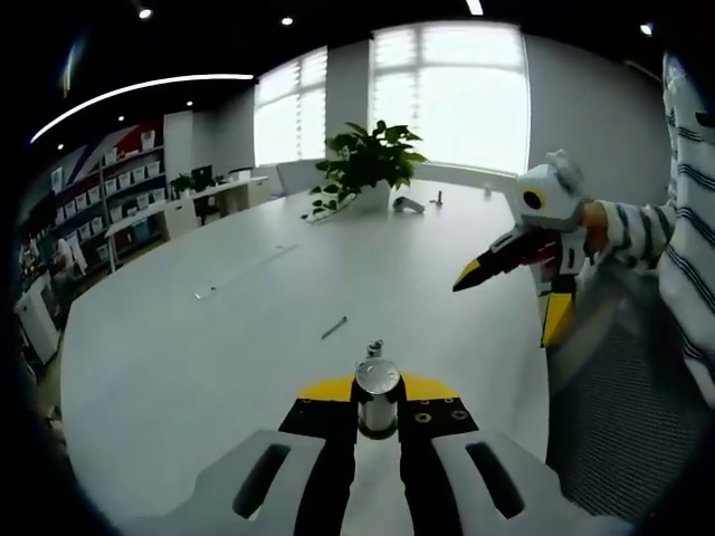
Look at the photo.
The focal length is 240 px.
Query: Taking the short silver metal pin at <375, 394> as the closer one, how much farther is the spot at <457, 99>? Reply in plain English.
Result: by 173.9 cm
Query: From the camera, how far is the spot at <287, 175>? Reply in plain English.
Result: About 128.8 cm from the camera.
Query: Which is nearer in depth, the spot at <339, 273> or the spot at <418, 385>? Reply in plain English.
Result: The closer one is the spot at <418, 385>.
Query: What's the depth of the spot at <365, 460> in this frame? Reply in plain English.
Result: 16.3 cm from the camera.
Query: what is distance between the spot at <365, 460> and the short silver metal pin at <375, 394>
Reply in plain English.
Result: It comes to 13.8 cm.
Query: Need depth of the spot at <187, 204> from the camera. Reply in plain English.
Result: Roughly 196.0 cm.
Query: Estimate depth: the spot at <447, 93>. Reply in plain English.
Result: Approximately 183.9 cm.
